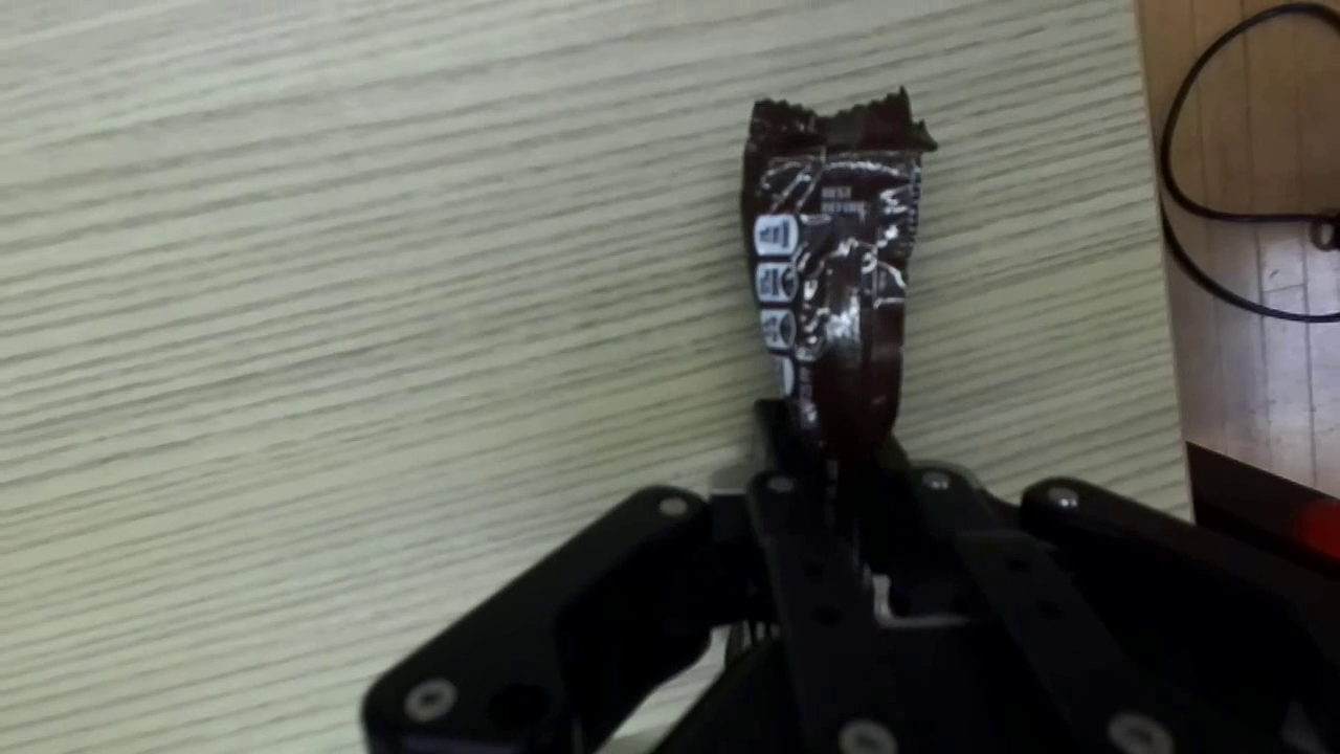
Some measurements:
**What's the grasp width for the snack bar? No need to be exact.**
Around 3 centimeters.

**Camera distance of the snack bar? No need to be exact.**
Around 14 centimeters.

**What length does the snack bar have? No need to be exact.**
Around 6 centimeters.

